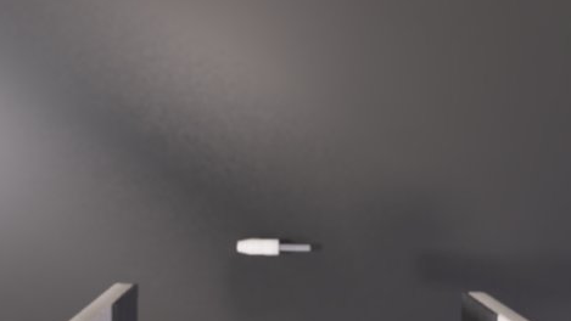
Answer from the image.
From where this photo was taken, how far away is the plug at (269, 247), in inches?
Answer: 9.5
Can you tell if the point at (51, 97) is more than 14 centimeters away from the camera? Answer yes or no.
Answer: yes
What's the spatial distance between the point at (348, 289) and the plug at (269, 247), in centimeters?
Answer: 5.2
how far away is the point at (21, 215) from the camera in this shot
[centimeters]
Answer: 24.8
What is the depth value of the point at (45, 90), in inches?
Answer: 9.7
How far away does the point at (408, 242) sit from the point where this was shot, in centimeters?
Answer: 25.1
